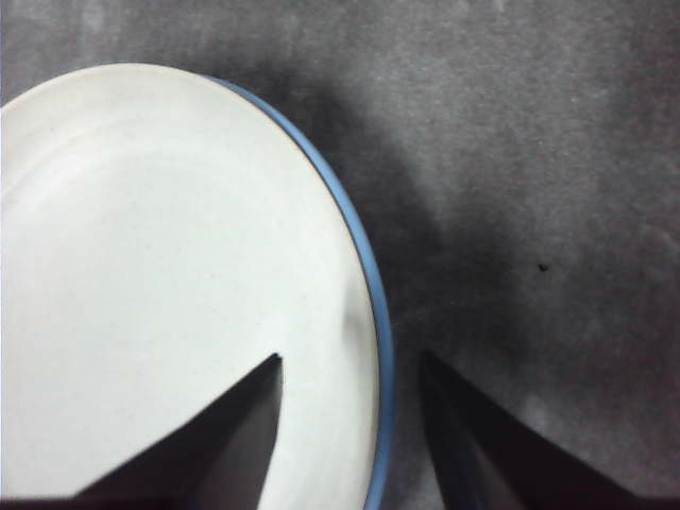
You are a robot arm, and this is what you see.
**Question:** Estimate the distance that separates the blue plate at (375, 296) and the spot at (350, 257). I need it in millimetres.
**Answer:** 12 mm

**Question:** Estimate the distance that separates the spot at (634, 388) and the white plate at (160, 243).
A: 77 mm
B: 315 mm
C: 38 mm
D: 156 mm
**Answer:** D: 156 mm

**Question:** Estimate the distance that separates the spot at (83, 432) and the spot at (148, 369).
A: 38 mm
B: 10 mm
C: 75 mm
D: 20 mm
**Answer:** A: 38 mm

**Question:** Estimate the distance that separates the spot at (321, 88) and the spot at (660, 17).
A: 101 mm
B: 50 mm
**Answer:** A: 101 mm

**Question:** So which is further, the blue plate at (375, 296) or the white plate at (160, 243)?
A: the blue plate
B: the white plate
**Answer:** B: the white plate

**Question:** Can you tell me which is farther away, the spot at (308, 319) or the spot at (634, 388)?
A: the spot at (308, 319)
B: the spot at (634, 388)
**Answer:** A: the spot at (308, 319)

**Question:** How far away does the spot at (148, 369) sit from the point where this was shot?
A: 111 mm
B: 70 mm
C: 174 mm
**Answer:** C: 174 mm

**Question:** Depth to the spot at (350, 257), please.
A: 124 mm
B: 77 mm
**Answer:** A: 124 mm

